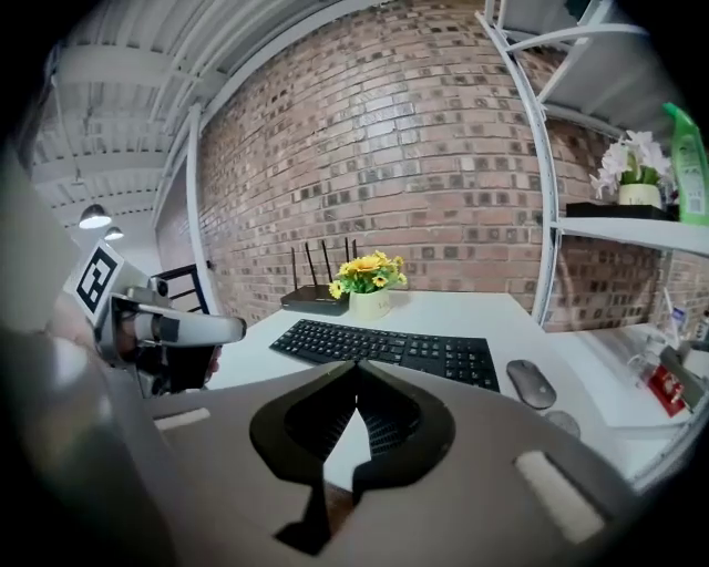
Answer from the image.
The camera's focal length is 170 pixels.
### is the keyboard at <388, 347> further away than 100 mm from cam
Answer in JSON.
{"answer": true}

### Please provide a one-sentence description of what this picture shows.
A wide-angle view past a dark gripper shows a white desk with a black keyboard, a mouse, a router with antennas and a pot of yellow flowers in front of a brick wall, with white shelving on the right and a second gripper-like device on the left.

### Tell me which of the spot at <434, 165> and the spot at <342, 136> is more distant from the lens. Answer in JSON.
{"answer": "spot at <342, 136>"}

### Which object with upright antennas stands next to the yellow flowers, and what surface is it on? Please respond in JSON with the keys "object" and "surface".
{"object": "black router", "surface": "white desk"}

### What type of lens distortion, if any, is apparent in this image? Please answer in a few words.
Strong wide-angle, fisheye-style distortion.

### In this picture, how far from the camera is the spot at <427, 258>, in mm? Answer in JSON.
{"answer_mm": 579}

